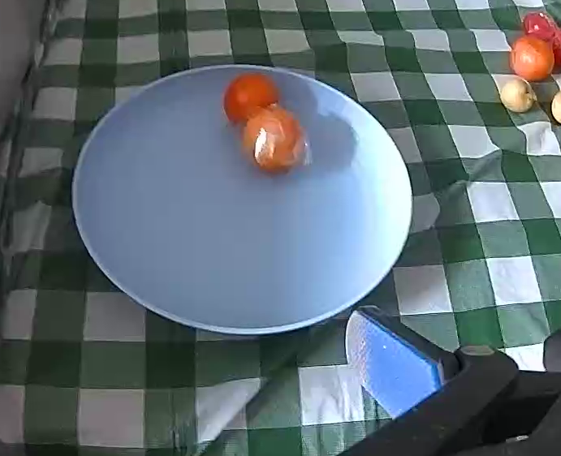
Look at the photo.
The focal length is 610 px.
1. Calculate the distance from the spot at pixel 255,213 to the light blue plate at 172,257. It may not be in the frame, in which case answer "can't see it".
5.6 centimeters
